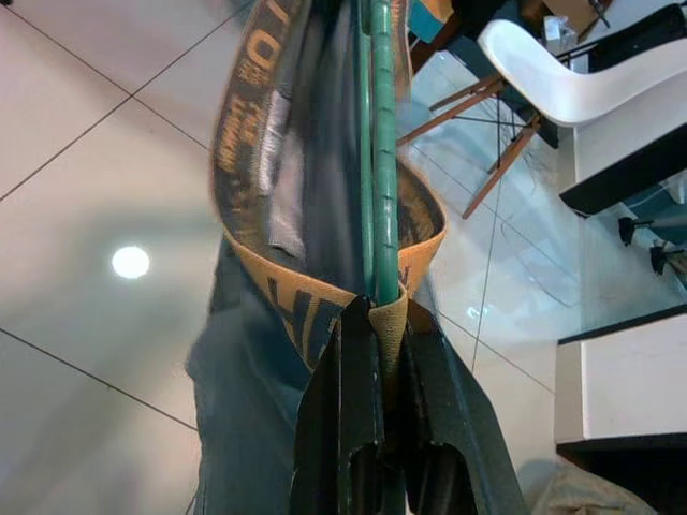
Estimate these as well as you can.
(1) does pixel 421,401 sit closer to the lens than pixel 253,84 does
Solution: Yes
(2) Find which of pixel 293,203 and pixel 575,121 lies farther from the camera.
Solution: Pixel 575,121 is deeper.
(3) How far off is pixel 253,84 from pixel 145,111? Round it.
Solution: They're about 37 inches apart.
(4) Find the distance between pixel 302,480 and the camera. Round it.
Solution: Looks like 3 inches.
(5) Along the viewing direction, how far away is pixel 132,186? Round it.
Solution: It's roughly 36 inches from the lens.
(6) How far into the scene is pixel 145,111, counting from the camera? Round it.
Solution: That's 39 inches.
